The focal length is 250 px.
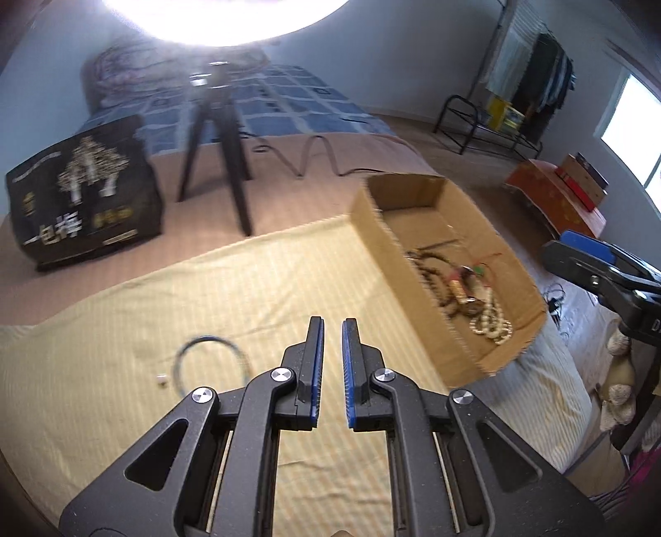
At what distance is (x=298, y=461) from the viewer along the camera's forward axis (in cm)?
15.7

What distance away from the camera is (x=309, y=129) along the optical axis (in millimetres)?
530

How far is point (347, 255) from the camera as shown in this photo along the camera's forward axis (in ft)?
0.98

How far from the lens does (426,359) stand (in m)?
0.24

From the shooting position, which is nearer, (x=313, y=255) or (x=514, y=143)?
(x=313, y=255)

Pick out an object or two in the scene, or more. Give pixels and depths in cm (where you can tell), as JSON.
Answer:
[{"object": "tiny white bead", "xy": [162, 379], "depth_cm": 17.1}, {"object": "thin dark bangle", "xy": [212, 363]}]

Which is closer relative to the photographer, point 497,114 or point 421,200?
point 421,200

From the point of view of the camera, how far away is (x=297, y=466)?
154 millimetres

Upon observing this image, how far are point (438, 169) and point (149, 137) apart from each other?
134.8 centimetres

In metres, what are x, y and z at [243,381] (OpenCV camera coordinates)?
(-0.075, 0.103, 0.191)

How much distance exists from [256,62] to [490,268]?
1027 mm

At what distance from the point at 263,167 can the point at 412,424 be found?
0.41 m

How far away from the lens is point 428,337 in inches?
8.95

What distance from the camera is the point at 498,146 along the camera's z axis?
7.000ft

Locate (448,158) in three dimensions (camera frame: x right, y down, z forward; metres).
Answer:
(0.751, -0.655, 1.420)

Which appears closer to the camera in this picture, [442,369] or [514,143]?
[442,369]

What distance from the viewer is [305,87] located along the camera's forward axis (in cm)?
80.9

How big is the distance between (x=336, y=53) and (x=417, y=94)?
75.6cm
